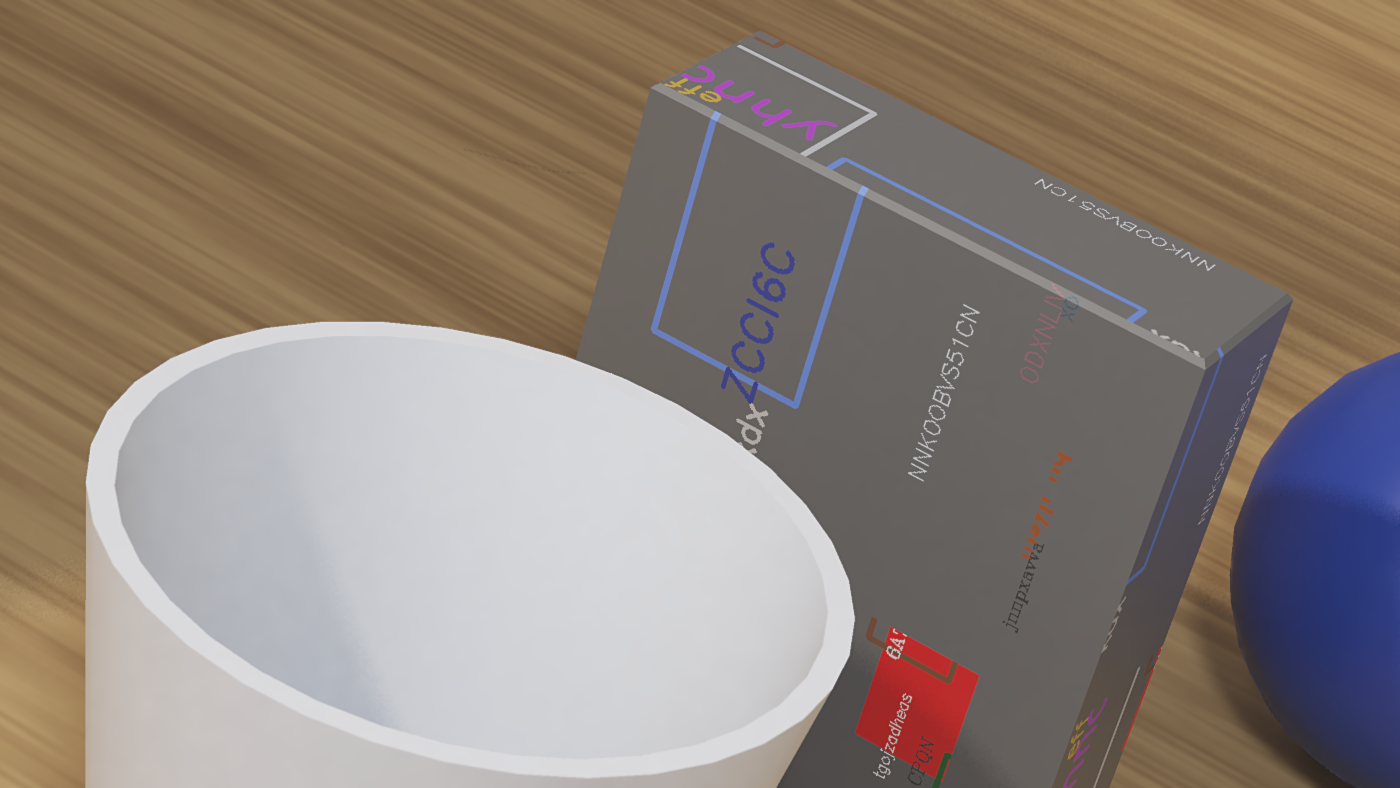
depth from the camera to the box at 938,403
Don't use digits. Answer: Forty-nine centimetres
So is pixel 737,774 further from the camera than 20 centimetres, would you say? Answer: Yep
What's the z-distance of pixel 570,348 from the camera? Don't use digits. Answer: Sixty-two centimetres
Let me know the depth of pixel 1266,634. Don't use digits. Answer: Fifty-five centimetres
